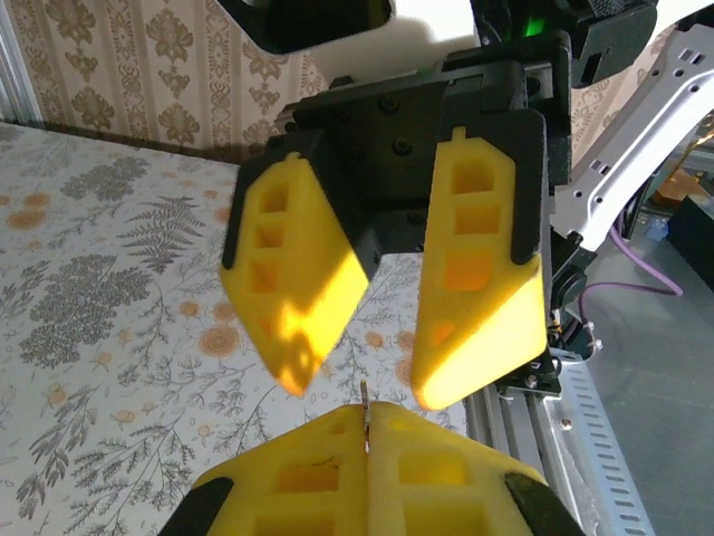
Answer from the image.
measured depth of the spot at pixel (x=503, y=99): 10.8 cm
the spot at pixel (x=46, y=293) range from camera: 44.9 cm
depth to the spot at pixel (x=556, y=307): 43.0 cm
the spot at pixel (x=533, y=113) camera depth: 10.3 cm
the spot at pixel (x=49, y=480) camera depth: 32.3 cm
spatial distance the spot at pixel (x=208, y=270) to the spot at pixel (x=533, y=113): 46.8 cm
